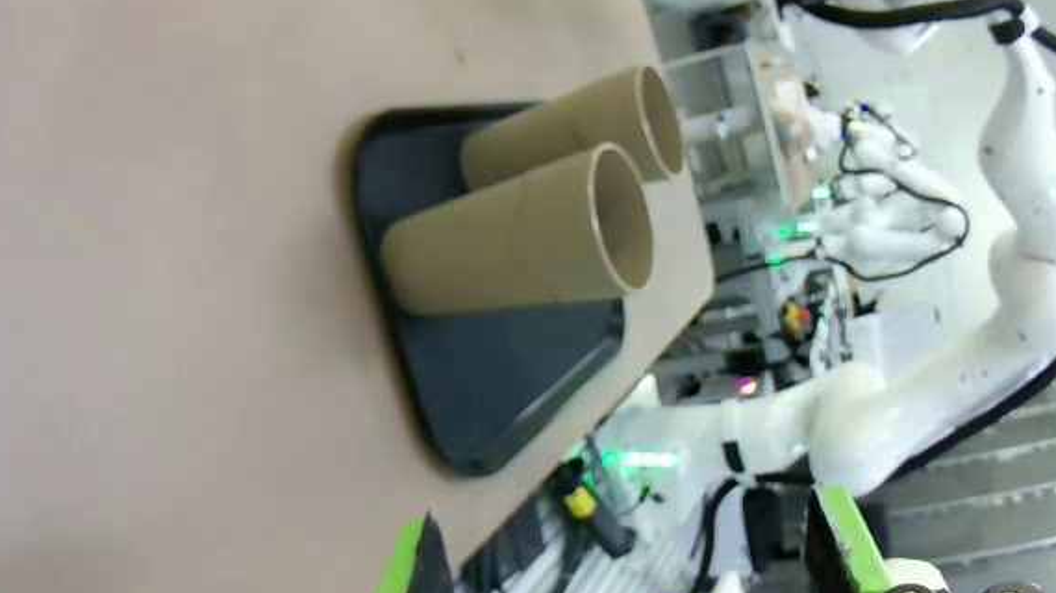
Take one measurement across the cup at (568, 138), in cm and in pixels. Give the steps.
True size ≈ 17.0 cm
Endpoints: (459, 161), (677, 117)
Size in the image = √((677 − 459)² + (161 − 117)²) = 222 px
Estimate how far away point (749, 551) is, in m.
2.563
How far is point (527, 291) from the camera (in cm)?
37.6
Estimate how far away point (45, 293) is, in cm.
22.7
